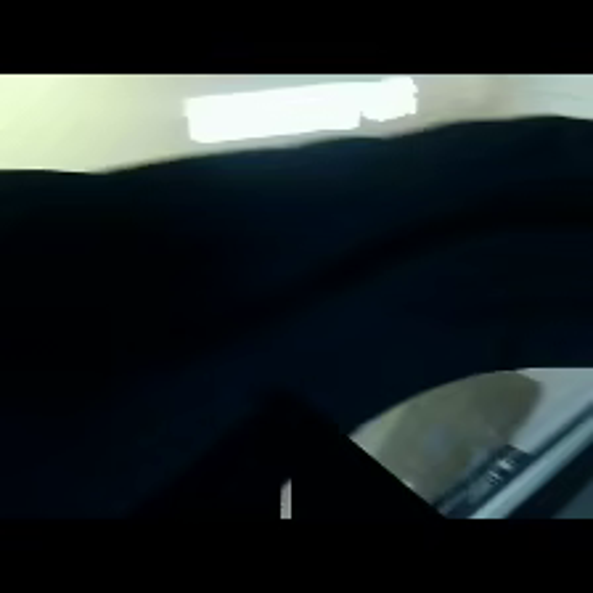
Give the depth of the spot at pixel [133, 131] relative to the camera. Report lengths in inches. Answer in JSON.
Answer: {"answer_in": 8}
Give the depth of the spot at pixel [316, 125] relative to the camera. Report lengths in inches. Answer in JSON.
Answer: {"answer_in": 10}
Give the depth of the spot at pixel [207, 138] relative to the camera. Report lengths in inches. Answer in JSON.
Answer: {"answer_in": 9}
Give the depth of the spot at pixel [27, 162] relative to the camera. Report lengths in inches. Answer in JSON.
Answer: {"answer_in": 8}
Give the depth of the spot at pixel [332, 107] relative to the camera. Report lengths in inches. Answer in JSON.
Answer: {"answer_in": 10}
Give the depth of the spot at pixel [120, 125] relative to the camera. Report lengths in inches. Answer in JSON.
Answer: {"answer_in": 8}
